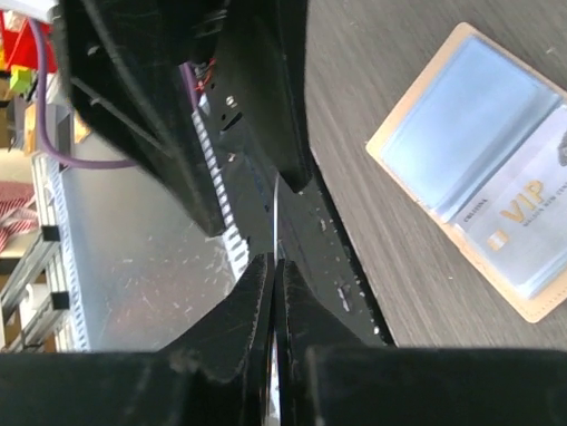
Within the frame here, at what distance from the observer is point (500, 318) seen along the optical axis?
0.280 m

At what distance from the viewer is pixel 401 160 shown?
32.4cm

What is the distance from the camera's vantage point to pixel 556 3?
26.6 cm

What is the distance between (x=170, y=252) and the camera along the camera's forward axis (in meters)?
0.535

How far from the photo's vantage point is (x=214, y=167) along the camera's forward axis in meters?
0.482

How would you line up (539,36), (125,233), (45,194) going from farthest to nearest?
(45,194), (125,233), (539,36)

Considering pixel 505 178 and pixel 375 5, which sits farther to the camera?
pixel 375 5

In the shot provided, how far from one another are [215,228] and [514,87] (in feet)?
0.644

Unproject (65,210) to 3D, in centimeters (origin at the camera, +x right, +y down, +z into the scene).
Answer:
(-35.1, -0.4, 77.1)

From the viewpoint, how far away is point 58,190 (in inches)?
31.37

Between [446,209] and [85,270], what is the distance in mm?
568

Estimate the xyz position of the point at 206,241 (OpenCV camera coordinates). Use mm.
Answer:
(-77, 29, 487)

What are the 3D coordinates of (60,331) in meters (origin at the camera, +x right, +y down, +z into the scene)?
(-0.348, 0.185, 0.749)

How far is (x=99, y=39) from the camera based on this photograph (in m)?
0.165

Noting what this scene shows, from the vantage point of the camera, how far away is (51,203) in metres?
0.817

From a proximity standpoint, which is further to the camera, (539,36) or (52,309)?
(52,309)

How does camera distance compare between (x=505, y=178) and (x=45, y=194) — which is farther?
(x=45, y=194)

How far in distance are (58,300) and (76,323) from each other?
0.048 meters

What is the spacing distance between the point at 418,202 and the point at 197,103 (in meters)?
0.283

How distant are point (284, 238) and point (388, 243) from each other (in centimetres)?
10.3

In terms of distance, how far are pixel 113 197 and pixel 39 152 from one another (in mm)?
268

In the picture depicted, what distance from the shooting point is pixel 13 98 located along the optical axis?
0.908 m

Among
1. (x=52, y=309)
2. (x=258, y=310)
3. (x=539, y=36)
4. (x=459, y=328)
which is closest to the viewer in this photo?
(x=258, y=310)
